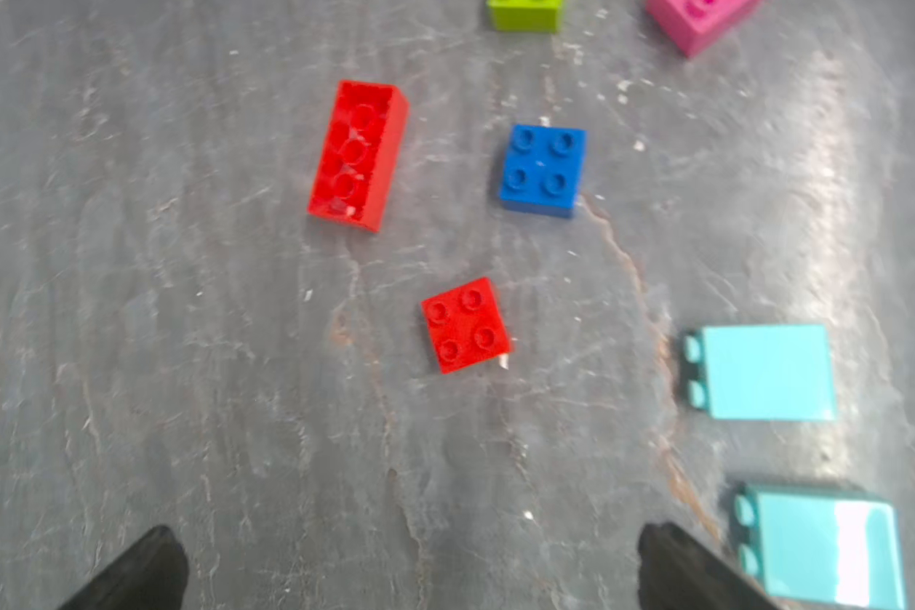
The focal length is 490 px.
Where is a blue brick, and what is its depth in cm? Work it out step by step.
Location: (541, 171)
Endpoints: (503, 163), (581, 175)
Size in pixels = √((581 - 503)² + (175 - 163)²) = 79 px
Physical size ≈ 3.3 cm
Distance = focal length × physical size / size in pixels = 490 × 3.3 / 79 = 20.5 cm
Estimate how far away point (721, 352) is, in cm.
18.2
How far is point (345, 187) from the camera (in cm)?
24.0
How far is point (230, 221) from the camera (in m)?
0.28
